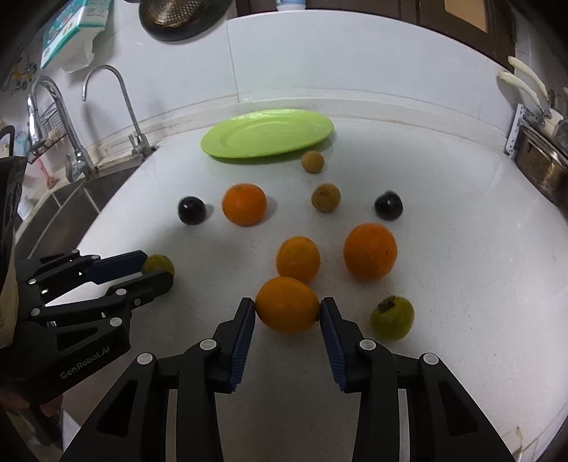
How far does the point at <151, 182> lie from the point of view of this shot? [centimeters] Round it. 29 centimeters
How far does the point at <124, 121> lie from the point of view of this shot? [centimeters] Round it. 41 centimeters
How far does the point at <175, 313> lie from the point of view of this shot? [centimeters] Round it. 15 centimeters
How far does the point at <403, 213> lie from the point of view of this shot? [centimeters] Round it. 20 centimeters
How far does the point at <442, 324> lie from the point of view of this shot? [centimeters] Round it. 12 centimeters
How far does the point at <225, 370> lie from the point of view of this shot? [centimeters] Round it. 6 centimeters
